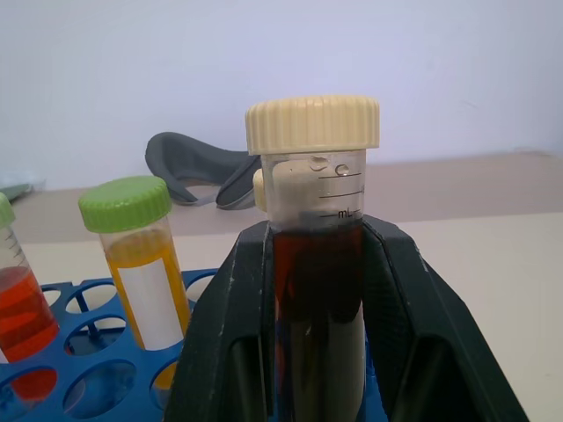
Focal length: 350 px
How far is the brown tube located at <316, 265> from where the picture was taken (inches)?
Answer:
about 3.1 in
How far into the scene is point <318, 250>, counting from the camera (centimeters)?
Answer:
about 7.9 cm
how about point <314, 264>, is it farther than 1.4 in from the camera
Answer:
yes
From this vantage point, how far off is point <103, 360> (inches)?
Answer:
about 6.1 in
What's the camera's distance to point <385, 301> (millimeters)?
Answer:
about 68 mm
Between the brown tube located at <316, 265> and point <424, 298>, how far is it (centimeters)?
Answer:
about 2.5 cm
